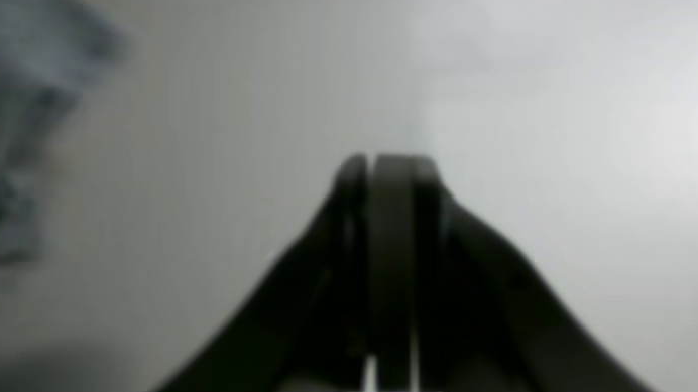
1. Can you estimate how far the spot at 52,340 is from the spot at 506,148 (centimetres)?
About 16.1 cm.
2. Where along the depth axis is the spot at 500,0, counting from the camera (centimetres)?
About 19.9 cm.
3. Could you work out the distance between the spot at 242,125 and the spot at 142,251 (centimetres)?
About 5.2 cm.
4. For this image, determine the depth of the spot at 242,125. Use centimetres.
About 19.1 cm.
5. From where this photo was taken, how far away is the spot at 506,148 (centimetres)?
About 19.3 cm.
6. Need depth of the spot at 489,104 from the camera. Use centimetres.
About 19.5 cm.
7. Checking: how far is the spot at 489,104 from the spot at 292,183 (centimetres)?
About 7.5 cm.
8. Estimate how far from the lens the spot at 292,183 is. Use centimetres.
About 18.9 cm.
